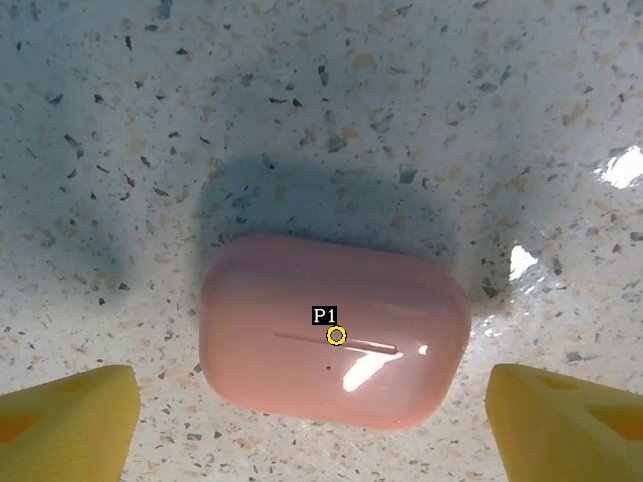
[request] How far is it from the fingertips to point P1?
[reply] Roughly 1.6 cm.
